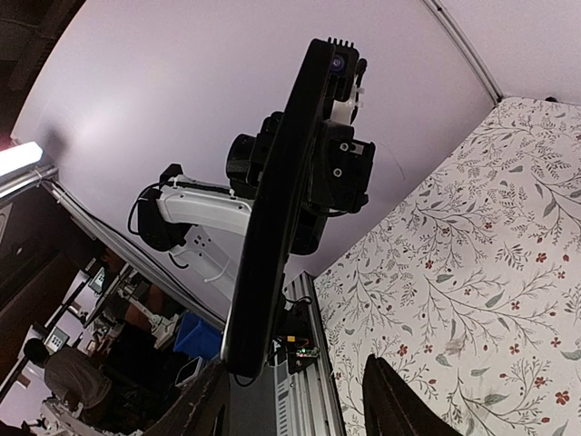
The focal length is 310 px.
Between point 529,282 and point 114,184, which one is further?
point 114,184

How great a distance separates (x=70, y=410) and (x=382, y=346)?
2828 millimetres

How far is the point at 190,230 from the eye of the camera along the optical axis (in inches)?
19.83

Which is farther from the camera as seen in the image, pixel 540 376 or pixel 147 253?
pixel 147 253

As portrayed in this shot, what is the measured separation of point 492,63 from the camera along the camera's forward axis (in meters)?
0.597

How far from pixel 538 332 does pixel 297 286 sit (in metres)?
0.617

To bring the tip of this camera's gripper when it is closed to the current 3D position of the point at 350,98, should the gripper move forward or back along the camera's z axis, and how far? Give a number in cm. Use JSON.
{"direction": "forward", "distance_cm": 15.9}

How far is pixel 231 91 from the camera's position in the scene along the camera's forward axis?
2.140 feet

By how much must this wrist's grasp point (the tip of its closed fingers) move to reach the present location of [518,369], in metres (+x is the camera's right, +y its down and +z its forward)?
(0.264, 0.126, 0.170)

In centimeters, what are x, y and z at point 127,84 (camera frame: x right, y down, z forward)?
(-39.0, -31.1, 61.7)

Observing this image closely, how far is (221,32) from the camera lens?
1.961 ft

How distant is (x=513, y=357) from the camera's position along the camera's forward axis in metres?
0.280

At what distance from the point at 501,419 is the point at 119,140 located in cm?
88.8

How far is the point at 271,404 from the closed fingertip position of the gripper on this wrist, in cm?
55.8

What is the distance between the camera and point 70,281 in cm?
369.2

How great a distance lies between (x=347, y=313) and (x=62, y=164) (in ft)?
2.646

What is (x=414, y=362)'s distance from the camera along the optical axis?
0.393 m

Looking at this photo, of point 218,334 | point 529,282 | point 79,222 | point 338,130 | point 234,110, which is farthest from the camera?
point 218,334

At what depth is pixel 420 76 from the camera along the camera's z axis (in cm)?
66.7

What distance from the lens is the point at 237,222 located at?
408mm

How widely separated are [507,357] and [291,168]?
0.376m

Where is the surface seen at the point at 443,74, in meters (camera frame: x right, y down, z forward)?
(0.385, -0.362, 0.666)

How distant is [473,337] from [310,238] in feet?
0.858

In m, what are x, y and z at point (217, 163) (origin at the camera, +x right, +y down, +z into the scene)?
(-0.177, -0.124, 0.713)

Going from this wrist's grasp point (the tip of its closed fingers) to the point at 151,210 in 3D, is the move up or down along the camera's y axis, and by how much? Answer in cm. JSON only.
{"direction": "up", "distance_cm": 6.1}

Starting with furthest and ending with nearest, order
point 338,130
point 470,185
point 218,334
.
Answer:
point 218,334, point 470,185, point 338,130

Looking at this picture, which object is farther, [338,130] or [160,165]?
[160,165]
